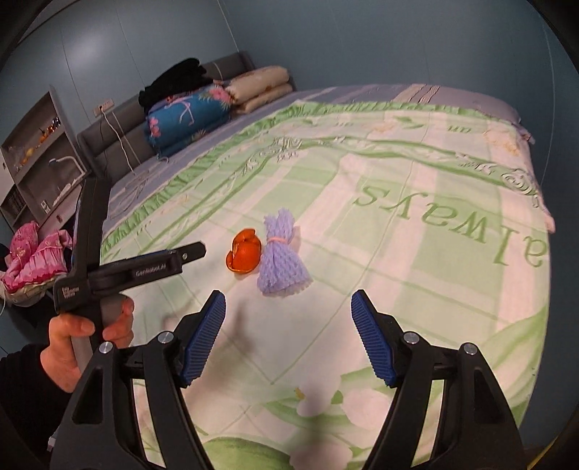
(1) When you look at this photo, can you tell me which of the two, the peel at <244, 254> or the spot at pixel <468, 280>, is positioned farther away from the camera that took it? Return JSON.
Solution: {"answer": "peel at <244, 254>"}
(2) Not the pixel distance, the real one: how far is the peel at <244, 254> from the spot at pixel <287, 224>, in centimeters? Round it. Return JSON.
Solution: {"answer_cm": 7}
(3) quick q: the spot at pixel <366, 84> under 280 cm from the cam? Return JSON.
Solution: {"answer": true}
(4) The spot at pixel <287, 224> closer than the spot at pixel <150, 363>? Return JSON.
Solution: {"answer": false}
